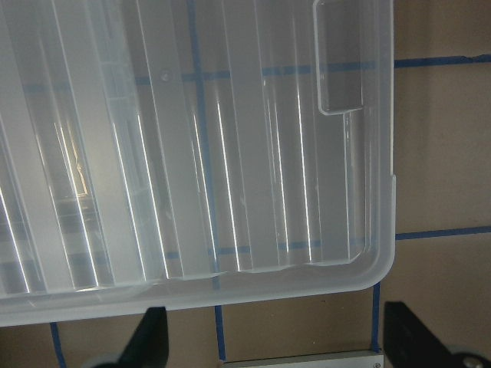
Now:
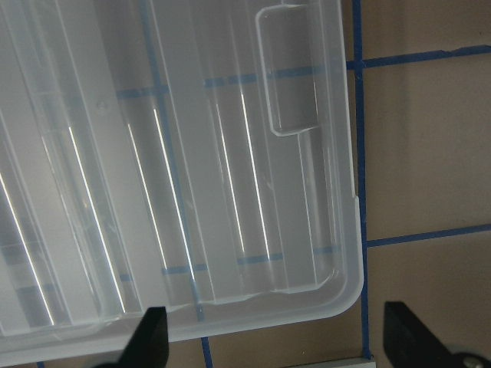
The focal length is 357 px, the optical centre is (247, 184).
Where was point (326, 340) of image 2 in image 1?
[336, 331]
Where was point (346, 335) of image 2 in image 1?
[355, 327]
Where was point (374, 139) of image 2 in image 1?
[395, 137]
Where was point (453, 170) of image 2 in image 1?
[468, 171]
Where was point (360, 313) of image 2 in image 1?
[372, 307]
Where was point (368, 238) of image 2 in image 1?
hidden
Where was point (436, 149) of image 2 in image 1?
[453, 149]
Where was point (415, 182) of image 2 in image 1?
[431, 181]
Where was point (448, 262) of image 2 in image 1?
[457, 260]
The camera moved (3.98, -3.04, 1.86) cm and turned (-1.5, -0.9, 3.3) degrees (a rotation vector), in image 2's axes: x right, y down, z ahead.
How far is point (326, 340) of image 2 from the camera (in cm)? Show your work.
In image 1: (336, 331)
Lens distortion: small
Without the rotation = (336, 331) rotated by (1.5, 0.9, -3.3) degrees = (349, 315)
Disparity in y = 315 - 340 = -25 px
Pixels from centre = 315 - 184 = 131 px
Depth = (focal length · move down - pixels from centre · move ahead) / disparity = (357 · (-3.04) - 131 · 1.86) / (-25) = (-1085.28 - 243.66) / (-25) = -1328.94 / (-25) = 53.2 cm
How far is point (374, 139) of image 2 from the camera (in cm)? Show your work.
In image 1: (395, 137)
Lens distortion: small
Without the rotation = (395, 137) rotated by (1.5, 0.9, -3.3) degrees = (399, 118)
Disparity in x = 399 - 374 = 25 px
Pixels from centre = 399 - 247 = 152 px
Depth = (focal length · move right - pixels from centre · move ahead) / disparity = (357 · 3.98 - 152 · 1.86) / 25 = (1420.86 - 282.72) / 25 = 1138.14 / 25 = 45.5 cm
